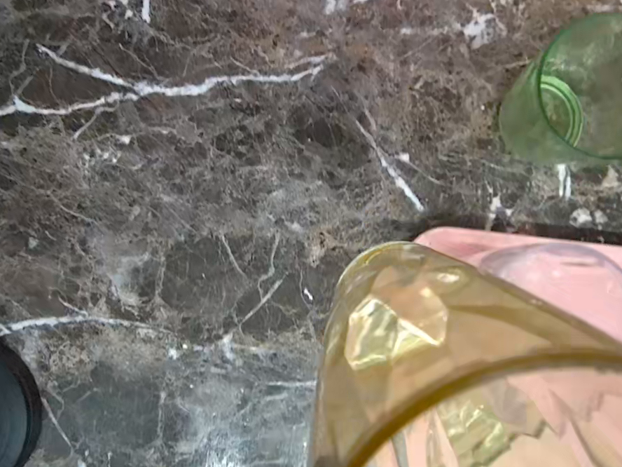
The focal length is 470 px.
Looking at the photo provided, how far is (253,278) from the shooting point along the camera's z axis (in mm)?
374

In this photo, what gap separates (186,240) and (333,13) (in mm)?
205

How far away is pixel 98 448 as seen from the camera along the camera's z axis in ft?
1.23

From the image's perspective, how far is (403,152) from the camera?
37.2cm

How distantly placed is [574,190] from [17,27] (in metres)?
0.46

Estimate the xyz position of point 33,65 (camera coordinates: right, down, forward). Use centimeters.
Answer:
(-22.2, -12.6, 37.6)

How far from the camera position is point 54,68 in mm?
376

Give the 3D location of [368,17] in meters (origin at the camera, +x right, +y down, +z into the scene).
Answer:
(0.045, -0.161, 0.373)

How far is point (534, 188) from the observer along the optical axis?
0.37 meters

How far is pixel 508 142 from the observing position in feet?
1.18

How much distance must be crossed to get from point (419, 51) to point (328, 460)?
35.0 centimetres

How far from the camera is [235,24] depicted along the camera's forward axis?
37.4 cm

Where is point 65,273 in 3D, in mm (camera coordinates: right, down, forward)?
(-195, 29, 375)

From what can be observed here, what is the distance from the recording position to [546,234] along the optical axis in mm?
371

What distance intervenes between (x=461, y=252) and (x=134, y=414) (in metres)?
0.28

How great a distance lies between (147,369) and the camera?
0.38m

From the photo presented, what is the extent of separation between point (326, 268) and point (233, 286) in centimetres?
7.5

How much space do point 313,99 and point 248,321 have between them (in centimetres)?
17.2
